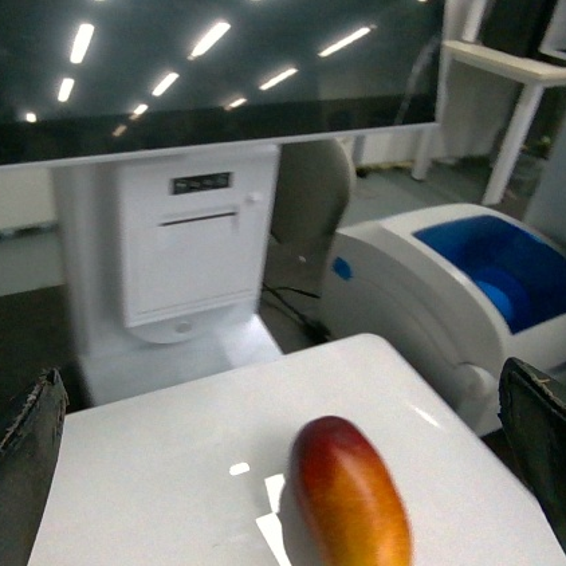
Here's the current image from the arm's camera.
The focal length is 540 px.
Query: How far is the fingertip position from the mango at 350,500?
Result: around 250 mm
